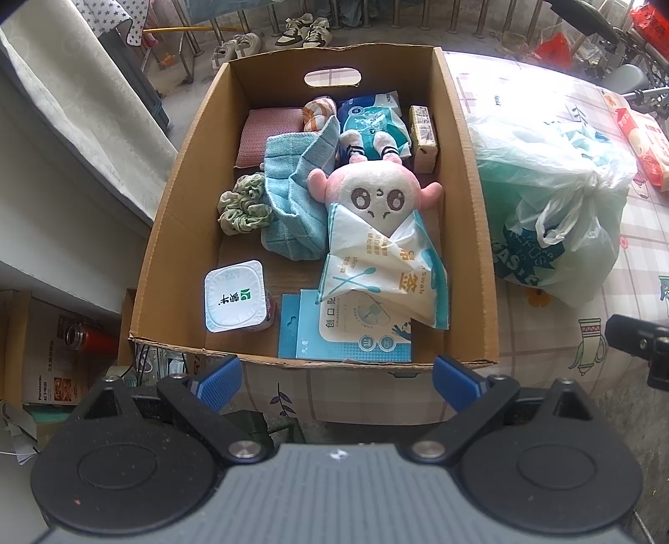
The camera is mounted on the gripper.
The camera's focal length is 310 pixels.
distance camera the green scrunchie at (242, 205)
(Unit: centimeters) -> 33.5
distance camera the cardboard box at (471, 175)
(Unit: centimeters) -> 23.0
distance camera the blue card pack at (347, 331)
(Unit: centimeters) -> 29.6
distance camera the tied pale green plastic bag at (552, 197)
(Unit: centimeters) -> 21.8
distance camera the light blue towel at (297, 200)
(Unit: centimeters) -> 28.6
distance camera the pink plush doll at (376, 197)
(Unit: centimeters) -> 27.8
please estimate depth for the yogurt cup at (235, 296)
(Unit: centimeters) -> 28.0
is the cotton swab bag at (384, 267) further away than 20 centimetres from cam -> Yes.
